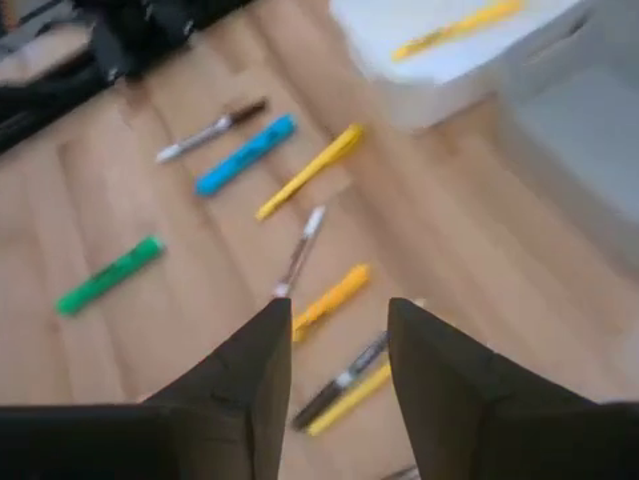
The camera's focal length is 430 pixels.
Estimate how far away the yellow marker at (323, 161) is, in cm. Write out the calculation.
Actual size ≈ 13.2 cm
Edges: (259, 219), (361, 127)
Size in pixels = √((361 − 259)² + (219 − 127)²) = 137 px
Depth = focal length × actual size ÷ size in pixels = 430 × 13.2 ÷ 137 = 41.4 cm
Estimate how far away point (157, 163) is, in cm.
47.4
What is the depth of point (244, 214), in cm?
42.0
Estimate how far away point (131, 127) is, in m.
0.508
